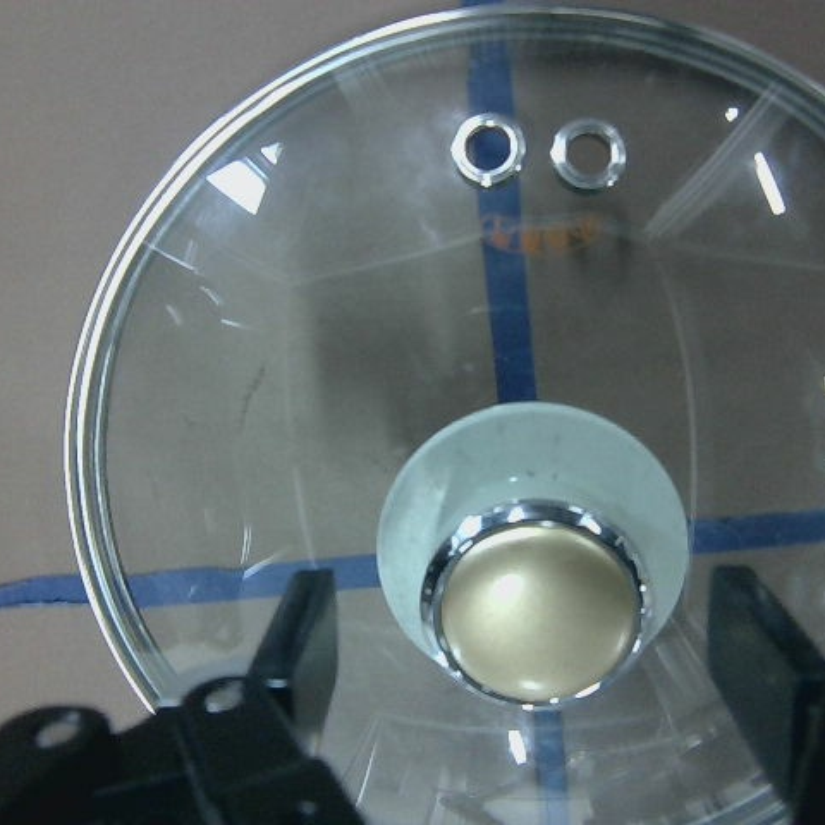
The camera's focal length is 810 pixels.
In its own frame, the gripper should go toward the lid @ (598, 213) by 20 millimeters right and 77 millimeters up.
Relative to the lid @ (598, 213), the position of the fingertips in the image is lower.
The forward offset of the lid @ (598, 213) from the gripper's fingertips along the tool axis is 55 millimeters.
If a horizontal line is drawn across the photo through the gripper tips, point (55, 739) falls below it.
